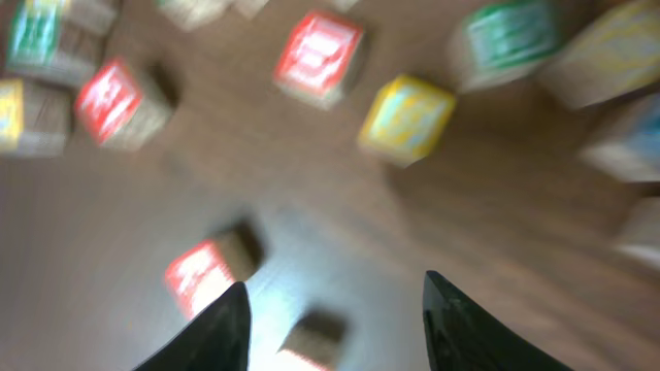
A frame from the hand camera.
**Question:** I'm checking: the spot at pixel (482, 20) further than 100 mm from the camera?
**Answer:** yes

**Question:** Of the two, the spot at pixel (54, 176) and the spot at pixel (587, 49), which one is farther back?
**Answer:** the spot at pixel (54, 176)

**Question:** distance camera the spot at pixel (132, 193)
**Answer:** 211 mm

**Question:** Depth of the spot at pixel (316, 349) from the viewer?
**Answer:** 185 mm

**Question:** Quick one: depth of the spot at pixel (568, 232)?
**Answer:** 173 mm

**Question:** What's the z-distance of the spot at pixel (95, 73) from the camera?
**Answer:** 216 mm

